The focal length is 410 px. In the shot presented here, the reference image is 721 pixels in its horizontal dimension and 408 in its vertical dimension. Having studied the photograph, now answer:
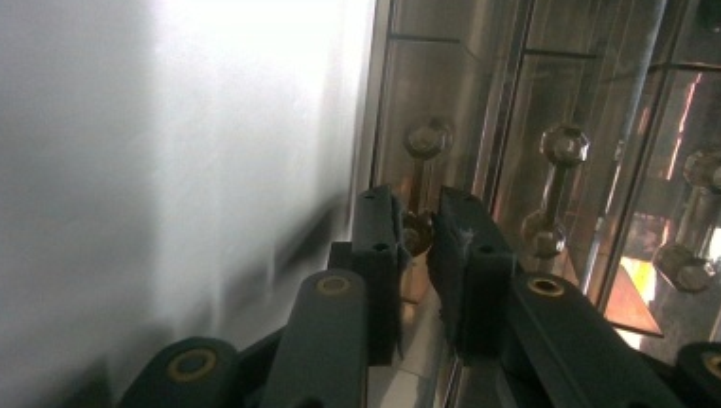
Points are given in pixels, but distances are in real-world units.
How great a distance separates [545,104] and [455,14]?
0.096 feet

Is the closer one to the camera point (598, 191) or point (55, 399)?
point (55, 399)

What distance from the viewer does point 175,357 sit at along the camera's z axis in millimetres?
54

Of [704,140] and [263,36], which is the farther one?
[704,140]

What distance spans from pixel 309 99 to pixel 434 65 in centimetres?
3.6

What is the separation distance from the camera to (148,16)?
0.143ft

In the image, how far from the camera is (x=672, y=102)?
8.2cm

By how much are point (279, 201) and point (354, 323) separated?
0.029 m

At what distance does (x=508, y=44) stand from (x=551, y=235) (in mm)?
45

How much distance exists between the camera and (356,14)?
8.7 centimetres

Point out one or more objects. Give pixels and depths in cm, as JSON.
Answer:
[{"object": "small round drawer knob", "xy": [413, 231], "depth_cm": 10.4}]

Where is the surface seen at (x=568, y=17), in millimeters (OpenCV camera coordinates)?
(45, -40, 85)

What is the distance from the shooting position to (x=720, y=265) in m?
0.084

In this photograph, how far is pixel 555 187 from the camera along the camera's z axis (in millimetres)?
92

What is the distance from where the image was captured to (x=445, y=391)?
4.76 inches

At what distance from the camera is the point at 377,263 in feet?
0.246

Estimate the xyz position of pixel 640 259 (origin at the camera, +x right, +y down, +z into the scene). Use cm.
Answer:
(6.3, 1.3, 9.0)
